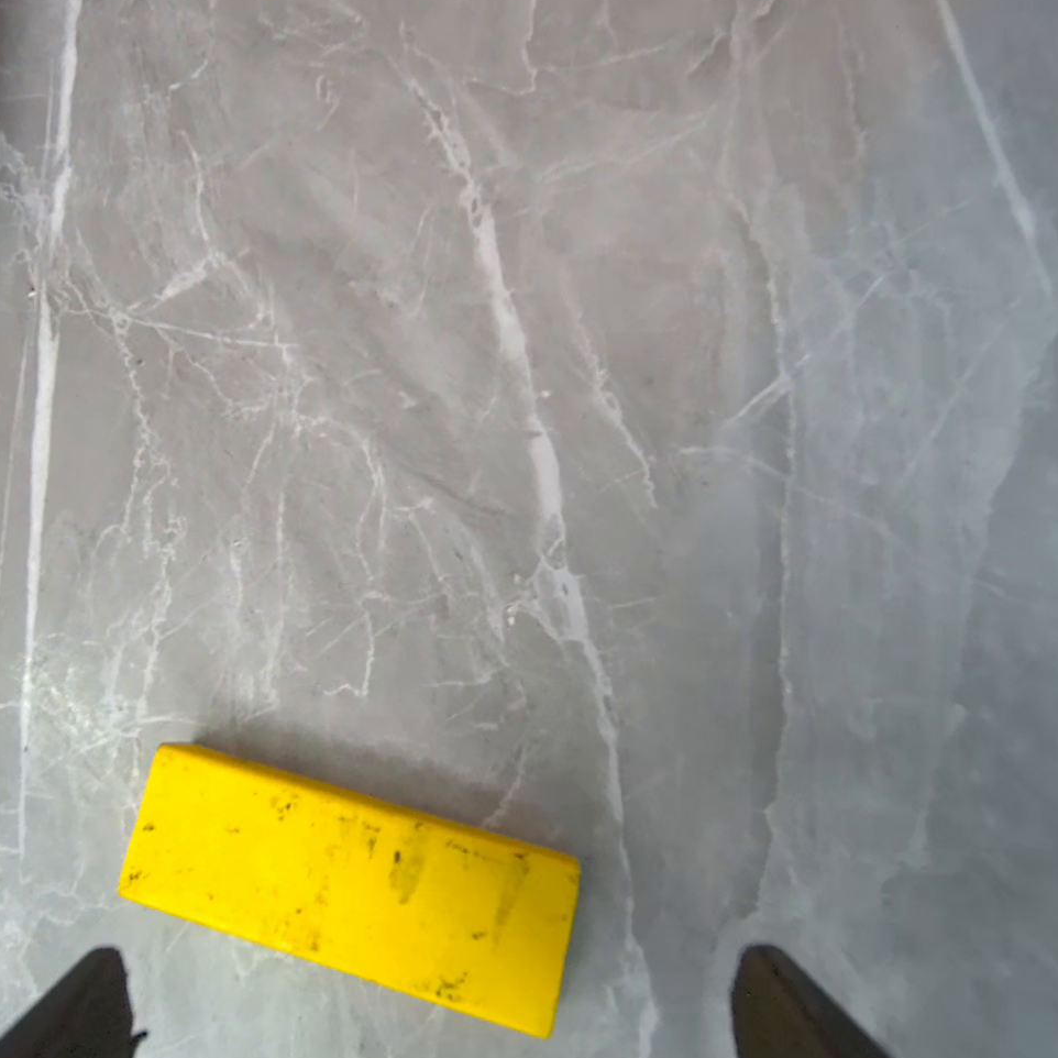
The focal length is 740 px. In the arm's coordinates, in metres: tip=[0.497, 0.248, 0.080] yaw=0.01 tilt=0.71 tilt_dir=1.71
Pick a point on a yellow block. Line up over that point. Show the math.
Yellow block: pixel (348, 881)
Where the gripper would land: (463, 913)
Gap right in the picture ≈ -0.022 m
Gap up in the picture ≈ 0.004 m
Picture right, in the arm's axes = (cos(yaw), sin(yaw)) = (cos(0.01), sin(0.01)) = (1.000, 0.010)
Picture up, in the arm's axes = (-sin(yaw), cos(yaw)) = (-0.010, 1.000)
Move = gap right × picture right + gap up × picture up = -0.022 × (1.000, 0.010) + 0.004 × (-0.010, 1.000) = (-0.022, 0.004) m
Goal = tip + move = (0.497, 0.248) + (-0.022, 0.004) = (0.475, 0.252) m
Length of the move = √((-0.022)² + 0.004²) = 0.022 m
Lined up before the move (within 0.02 m)? 0.022 ≥ 0.02, so no
